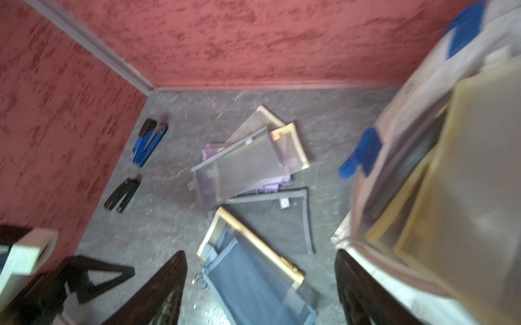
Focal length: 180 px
Q1. gripper has to go right for the canvas bag seen at (422, 84)?
A1. Yes.

Q2. tell me up or down in the wrist image to point at the canvas bag seen at (422, 84)
Answer in a sentence.
A2. To face the canvas bag seen at (422, 84) head-on, the arm should shift in its camera frame up.

Q3. How far ahead along the tool axis is the canvas bag seen at (422, 84) from the TCP? Answer in a sentence.
A3. In the gripper's forward direction, the gap from the tips to the canvas bag seen at (422, 84) measures 137 mm.

